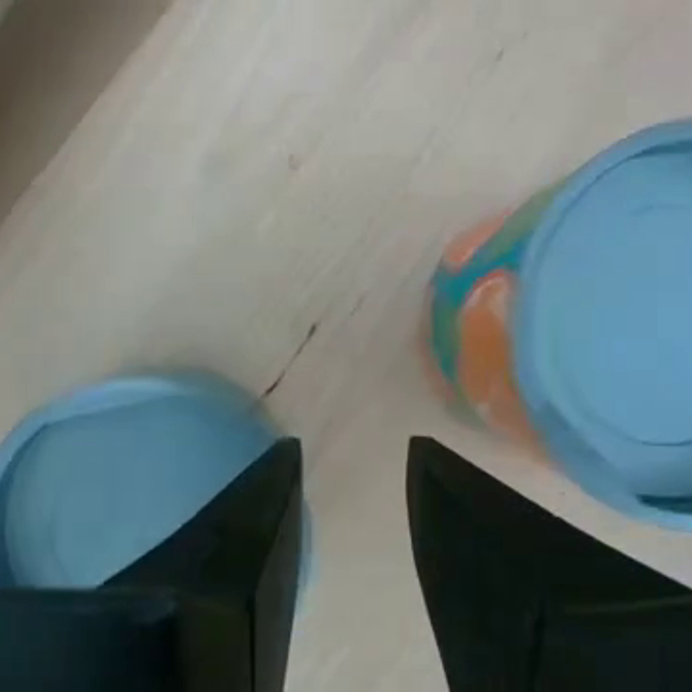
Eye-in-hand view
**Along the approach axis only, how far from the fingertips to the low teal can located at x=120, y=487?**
Looks like 1.9 cm.

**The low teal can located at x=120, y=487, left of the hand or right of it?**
Left, I think.

